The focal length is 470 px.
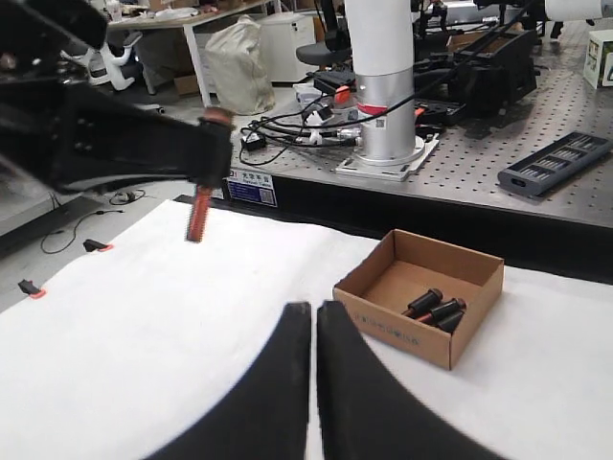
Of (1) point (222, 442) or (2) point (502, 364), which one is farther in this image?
(2) point (502, 364)

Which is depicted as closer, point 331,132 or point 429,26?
point 331,132

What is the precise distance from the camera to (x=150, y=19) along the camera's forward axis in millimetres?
3599

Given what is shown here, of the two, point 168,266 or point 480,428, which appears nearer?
point 480,428

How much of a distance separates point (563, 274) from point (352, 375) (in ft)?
2.076

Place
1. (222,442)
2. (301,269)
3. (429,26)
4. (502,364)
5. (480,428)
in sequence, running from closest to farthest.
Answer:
(222,442) → (480,428) → (502,364) → (301,269) → (429,26)

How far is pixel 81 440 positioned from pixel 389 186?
51.6 cm

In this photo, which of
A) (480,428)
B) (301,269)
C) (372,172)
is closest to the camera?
(480,428)

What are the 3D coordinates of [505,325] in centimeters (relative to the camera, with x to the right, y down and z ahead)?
(21.9, 13.1, 53.3)

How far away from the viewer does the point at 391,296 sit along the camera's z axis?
596mm

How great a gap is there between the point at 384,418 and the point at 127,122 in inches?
8.32

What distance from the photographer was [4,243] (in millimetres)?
2471

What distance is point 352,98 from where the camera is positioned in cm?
94.3

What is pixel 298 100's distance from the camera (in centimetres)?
110.5

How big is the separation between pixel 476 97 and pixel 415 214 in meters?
0.311

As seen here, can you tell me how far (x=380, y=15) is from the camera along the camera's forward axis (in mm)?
657

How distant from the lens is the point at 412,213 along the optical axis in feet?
2.364

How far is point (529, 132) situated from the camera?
815 millimetres

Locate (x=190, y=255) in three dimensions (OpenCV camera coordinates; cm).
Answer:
(-19.4, 7.4, 75.2)

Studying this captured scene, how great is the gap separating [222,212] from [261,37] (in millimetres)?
3297

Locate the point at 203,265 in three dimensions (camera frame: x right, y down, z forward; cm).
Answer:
(-16.5, 8.7, 72.0)

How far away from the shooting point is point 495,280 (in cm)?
54.9

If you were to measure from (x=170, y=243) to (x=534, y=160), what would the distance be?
58.6 cm
